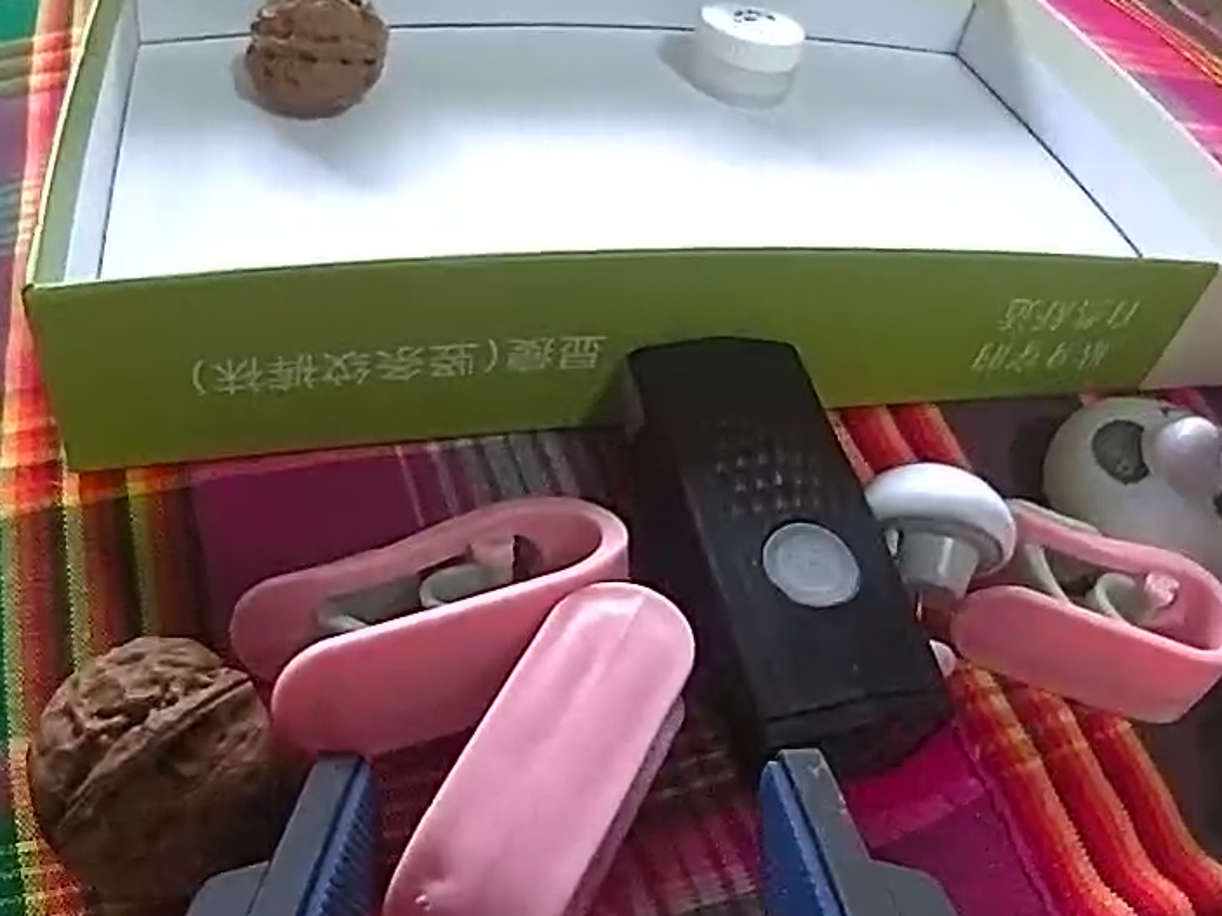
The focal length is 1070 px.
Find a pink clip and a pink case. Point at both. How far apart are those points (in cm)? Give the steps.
Pink clip: at (390, 687), depth: about 12.0 cm
Pink case: at (515, 843), depth: about 10.6 cm
Offset across the image: about 2.0 cm
Depth offset = 12.0 - 10.6 = 1.4 cm
Distance = sqrt(offset across the image^2 + depth offset^2) = sqrt(2.0^2 + 1.4^2) = 2.4 cm
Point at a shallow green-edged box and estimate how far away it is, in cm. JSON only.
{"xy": [969, 207], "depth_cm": 23.5}
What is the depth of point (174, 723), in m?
0.104
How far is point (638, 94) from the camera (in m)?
0.244
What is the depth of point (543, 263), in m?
0.141
